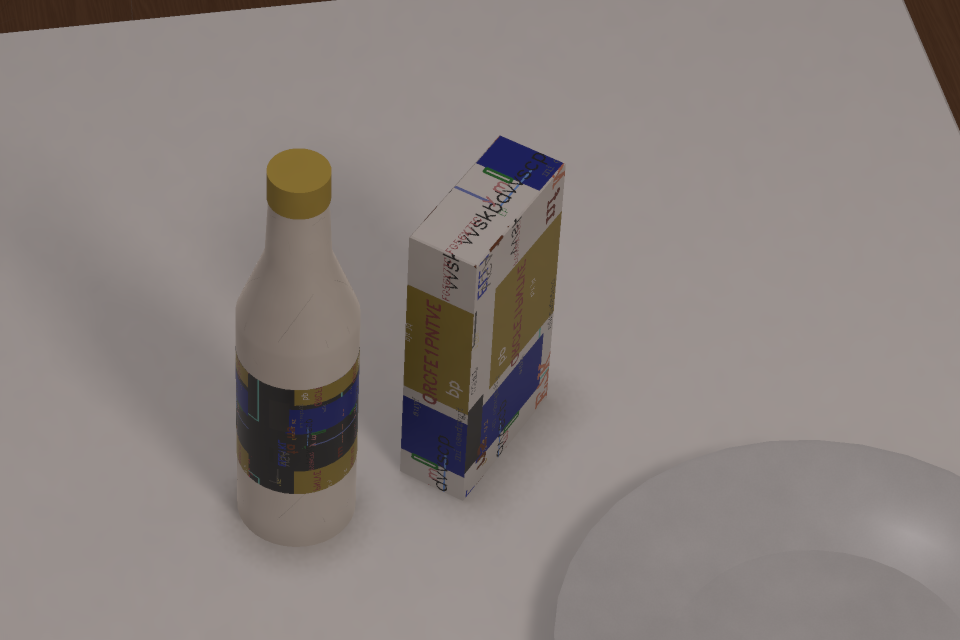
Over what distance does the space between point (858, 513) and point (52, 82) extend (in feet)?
1.761

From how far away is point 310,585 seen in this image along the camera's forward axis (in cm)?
176.5

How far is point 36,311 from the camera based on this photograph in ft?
6.196

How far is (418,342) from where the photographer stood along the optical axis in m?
1.746

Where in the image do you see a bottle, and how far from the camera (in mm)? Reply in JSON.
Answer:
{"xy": [297, 366], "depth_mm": 1688}

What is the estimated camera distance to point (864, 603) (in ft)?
5.797

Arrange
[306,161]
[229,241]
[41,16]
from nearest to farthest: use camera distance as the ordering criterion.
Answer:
[306,161] < [229,241] < [41,16]

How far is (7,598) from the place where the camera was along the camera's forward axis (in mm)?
1751

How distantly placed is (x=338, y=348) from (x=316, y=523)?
4.77 inches

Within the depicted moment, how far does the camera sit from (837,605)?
176.5cm

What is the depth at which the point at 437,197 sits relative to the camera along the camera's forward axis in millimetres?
1962

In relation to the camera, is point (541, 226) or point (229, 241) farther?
point (229, 241)

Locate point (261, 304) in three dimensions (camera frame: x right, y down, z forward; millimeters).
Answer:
(-103, -7, 1679)

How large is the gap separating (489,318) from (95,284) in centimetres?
27.3

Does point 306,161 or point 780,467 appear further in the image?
point 780,467

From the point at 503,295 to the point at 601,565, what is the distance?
143 mm

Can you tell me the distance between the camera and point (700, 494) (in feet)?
5.887

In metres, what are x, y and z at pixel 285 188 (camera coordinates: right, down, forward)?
(-0.089, -0.060, 1.629)
